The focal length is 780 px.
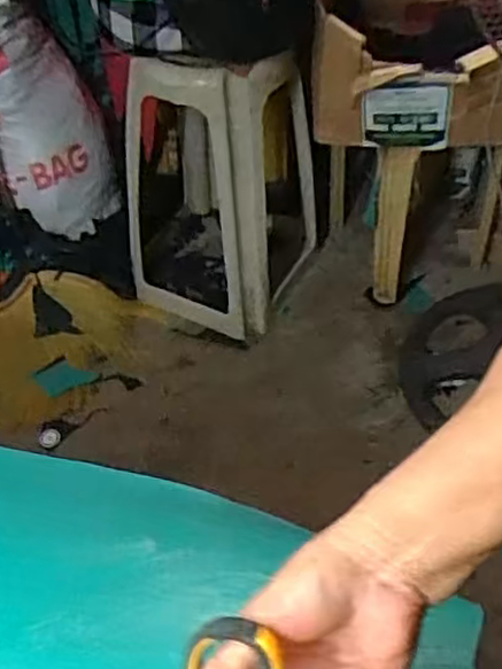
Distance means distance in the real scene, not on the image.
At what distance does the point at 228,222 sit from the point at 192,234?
12.99 inches

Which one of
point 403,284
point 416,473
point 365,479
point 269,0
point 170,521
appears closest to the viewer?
point 416,473

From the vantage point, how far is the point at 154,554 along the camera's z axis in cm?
53.2

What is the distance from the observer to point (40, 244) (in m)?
1.792

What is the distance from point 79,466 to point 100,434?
0.899 metres

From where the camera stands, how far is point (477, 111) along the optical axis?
1256 mm

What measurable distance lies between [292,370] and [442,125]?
0.554 m

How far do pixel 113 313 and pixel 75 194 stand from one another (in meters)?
0.320

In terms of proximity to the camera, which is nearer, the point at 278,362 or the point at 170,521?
the point at 170,521

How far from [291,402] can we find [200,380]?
205 millimetres

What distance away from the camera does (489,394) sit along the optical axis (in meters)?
0.367

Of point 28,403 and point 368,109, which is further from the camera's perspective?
point 28,403

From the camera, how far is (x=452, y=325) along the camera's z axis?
1.643 meters

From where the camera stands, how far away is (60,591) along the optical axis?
0.493m

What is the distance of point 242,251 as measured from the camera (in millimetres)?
1634

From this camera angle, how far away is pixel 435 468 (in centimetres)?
36.1

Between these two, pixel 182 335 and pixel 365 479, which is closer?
pixel 365 479

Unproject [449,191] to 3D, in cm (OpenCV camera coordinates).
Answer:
(46.9, -33.5, 189.2)

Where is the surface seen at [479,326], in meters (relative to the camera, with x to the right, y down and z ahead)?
(0.471, -0.014, 1.627)

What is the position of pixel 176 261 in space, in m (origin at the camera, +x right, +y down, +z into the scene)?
(-0.175, -0.168, 1.843)

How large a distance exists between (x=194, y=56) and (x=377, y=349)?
2.170 feet

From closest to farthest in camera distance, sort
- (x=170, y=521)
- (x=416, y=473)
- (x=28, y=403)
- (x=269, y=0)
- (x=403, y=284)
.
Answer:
1. (x=416, y=473)
2. (x=170, y=521)
3. (x=269, y=0)
4. (x=28, y=403)
5. (x=403, y=284)

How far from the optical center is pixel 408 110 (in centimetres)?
128.3
